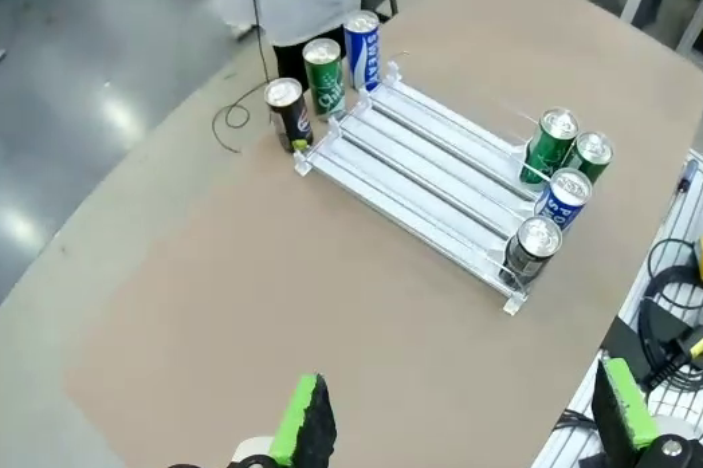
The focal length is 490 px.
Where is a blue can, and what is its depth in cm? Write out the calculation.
Location: (566, 192)
Opposite edges: (547, 185), (581, 207)
Size in pixels = √((581 − 547)² + (207 − 185)²) = 40 px
True size ≈ 4.7 cm
Depth = focal length × true size ÷ size in pixels = 490 × 4.7 ÷ 40 = 57.6 cm
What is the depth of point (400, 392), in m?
0.582
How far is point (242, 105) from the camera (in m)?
1.863
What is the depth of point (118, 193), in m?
1.655
